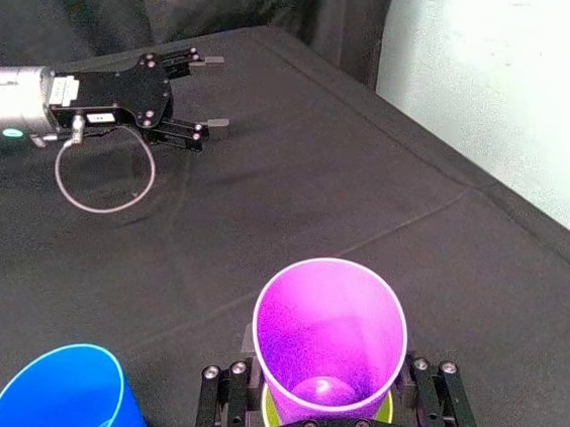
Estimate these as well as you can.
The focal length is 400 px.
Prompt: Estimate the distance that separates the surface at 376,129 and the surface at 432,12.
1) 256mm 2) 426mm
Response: 2) 426mm

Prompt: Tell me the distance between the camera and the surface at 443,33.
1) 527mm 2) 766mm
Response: 2) 766mm

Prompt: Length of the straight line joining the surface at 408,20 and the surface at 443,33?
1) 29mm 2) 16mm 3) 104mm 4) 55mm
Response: 3) 104mm

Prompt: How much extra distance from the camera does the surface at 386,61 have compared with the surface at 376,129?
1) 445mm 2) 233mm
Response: 1) 445mm

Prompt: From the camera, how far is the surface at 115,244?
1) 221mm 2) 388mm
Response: 2) 388mm

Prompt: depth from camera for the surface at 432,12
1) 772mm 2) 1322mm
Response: 1) 772mm

